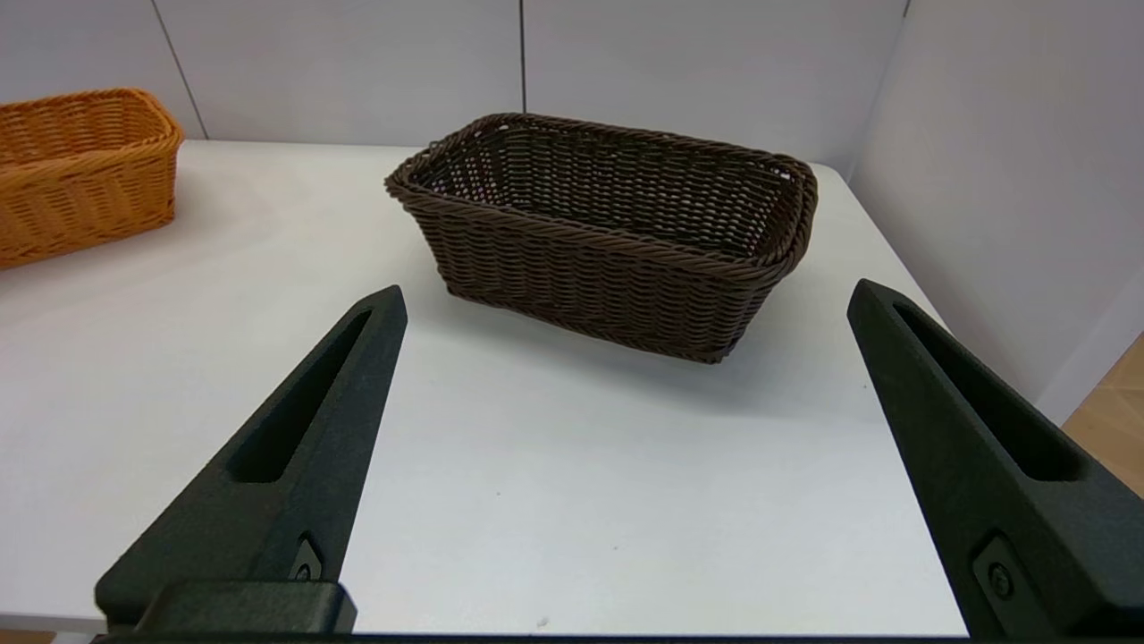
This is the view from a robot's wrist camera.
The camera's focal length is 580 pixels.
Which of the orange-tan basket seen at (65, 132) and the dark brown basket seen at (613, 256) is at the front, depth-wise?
The dark brown basket

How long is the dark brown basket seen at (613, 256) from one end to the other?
About 264 mm

